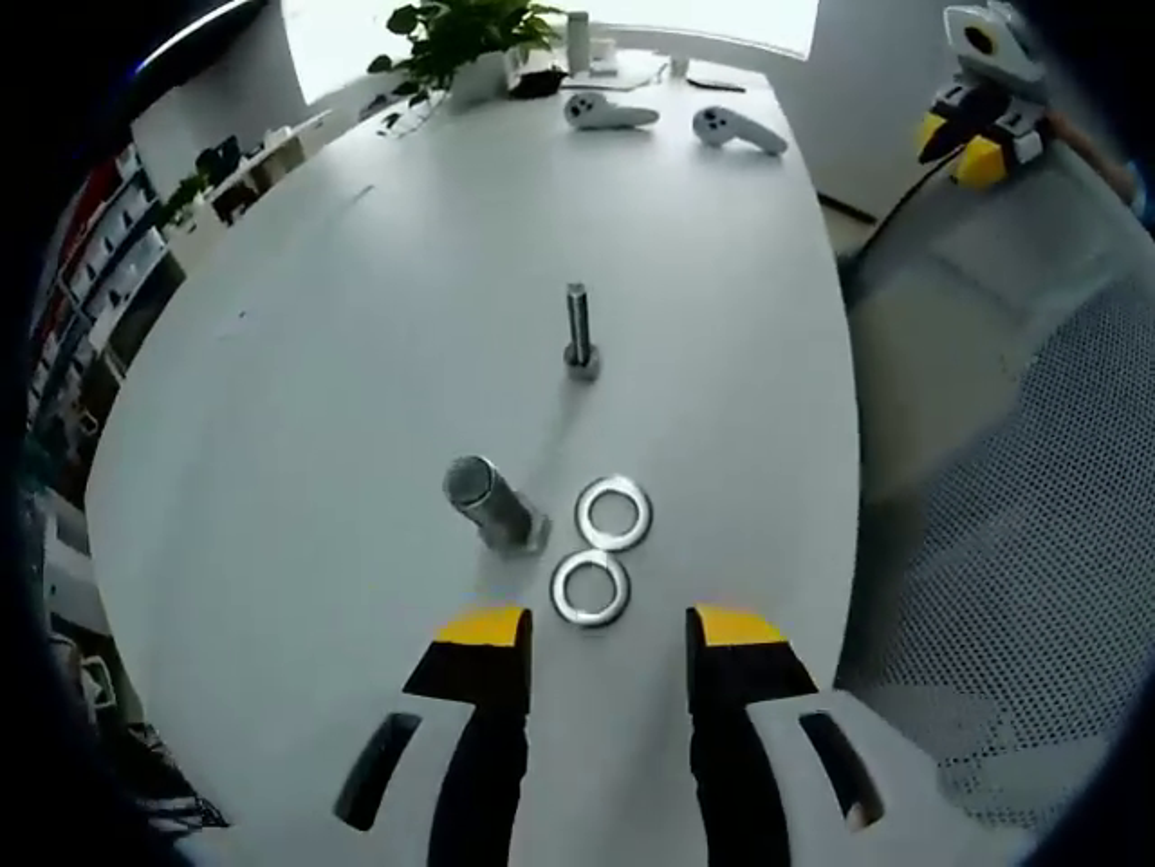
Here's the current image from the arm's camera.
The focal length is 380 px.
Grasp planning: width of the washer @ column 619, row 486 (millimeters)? 36 mm
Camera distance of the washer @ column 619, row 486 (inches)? 7.3 in
